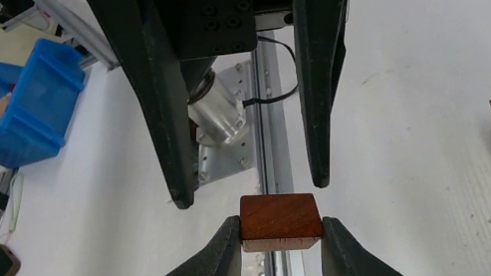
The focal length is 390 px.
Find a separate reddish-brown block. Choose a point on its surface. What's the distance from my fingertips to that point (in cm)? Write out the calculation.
Where the fingertips would meet: at (286, 215), depth ≈ 14.9 cm
Separate reddish-brown block: at (280, 221), depth ≈ 14.5 cm
Ahead = object depth - fingertip depth = 14.5 - 14.9 = -0.4 cm
Right of the fingertips ≈ -0.2 cm
Down from the fingertips ≈ 0.2 cm
Total distance = sqrt(ahead^2 + right^2 + down^2) = sqrt((-0.4)^2 + (-0.2)^2 + 0.2^2) = 0.5 cm
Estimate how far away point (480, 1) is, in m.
0.486
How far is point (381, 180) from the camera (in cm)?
42.1
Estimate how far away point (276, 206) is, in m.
0.151
